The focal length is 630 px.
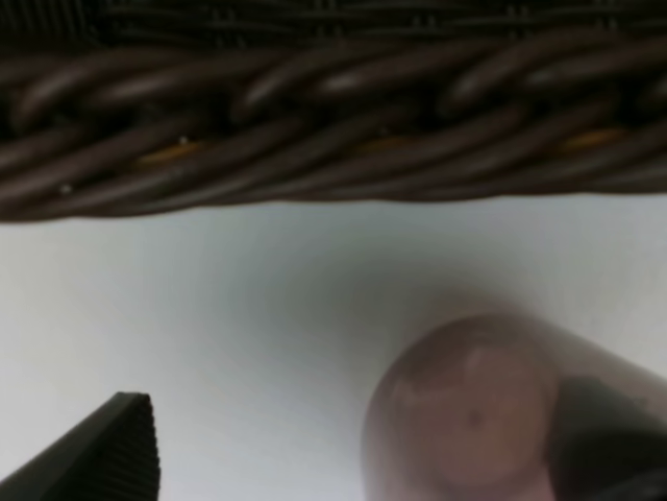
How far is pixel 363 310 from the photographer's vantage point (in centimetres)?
16.3

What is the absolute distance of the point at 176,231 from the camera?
159mm

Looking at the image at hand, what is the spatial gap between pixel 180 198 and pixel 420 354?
111 millimetres

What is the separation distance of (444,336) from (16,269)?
0.11 m

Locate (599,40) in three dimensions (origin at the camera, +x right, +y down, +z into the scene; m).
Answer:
(0.027, -0.022, 0.066)

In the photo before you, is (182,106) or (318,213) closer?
(182,106)

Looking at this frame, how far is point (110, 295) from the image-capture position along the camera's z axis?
160mm

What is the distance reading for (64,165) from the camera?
63 millimetres

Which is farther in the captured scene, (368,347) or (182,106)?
(368,347)

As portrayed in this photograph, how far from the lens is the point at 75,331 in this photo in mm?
160

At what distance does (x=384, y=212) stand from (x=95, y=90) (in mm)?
104

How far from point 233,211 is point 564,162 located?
0.11 m

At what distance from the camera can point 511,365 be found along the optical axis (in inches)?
6.35

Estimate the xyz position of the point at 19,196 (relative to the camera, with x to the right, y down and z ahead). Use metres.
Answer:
(-0.031, -0.006, 0.062)

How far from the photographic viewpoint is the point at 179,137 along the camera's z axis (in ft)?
0.21

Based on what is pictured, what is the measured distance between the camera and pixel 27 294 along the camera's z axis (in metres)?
0.16

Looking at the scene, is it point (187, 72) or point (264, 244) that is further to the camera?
point (264, 244)

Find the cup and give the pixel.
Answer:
[469,408]
